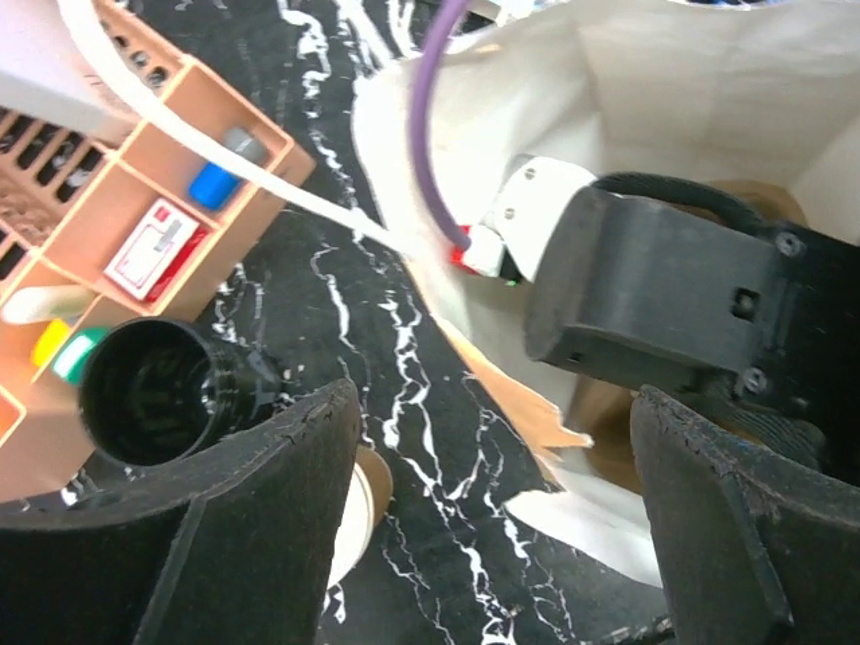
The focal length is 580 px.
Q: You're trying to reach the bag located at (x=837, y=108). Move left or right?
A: right
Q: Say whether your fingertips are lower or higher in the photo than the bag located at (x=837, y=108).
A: lower
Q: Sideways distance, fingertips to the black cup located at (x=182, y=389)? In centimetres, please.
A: 22.3cm left
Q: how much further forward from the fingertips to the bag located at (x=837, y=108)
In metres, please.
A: 0.126m
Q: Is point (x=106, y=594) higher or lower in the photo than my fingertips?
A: lower
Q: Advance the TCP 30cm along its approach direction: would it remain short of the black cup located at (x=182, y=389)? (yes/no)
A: no
